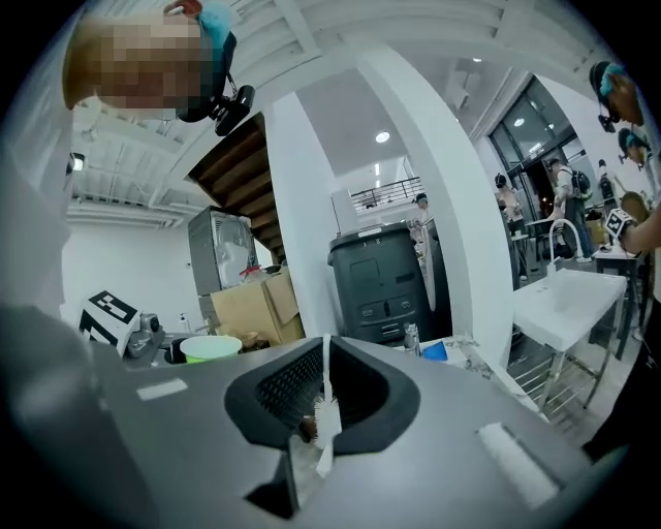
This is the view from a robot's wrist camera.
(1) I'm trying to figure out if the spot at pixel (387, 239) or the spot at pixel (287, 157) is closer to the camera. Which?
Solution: spot at pixel (387, 239)
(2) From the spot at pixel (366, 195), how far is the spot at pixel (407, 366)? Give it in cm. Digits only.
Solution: 584.9
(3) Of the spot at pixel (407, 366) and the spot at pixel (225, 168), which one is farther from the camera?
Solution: spot at pixel (225, 168)
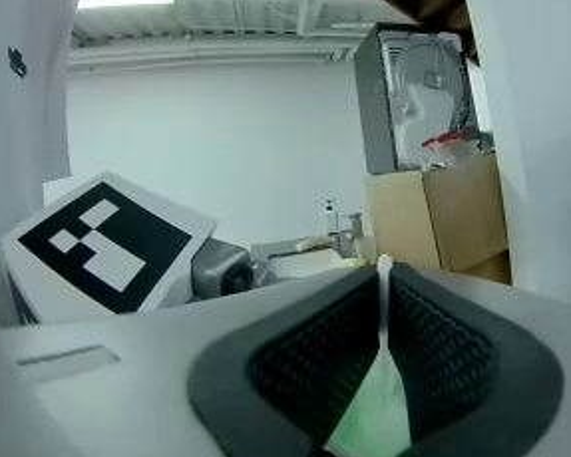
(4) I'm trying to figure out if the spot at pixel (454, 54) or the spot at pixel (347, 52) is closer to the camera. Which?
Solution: spot at pixel (454, 54)
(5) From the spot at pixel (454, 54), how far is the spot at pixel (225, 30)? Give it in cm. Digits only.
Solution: 256.6
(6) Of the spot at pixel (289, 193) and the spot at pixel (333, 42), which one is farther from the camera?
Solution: spot at pixel (289, 193)
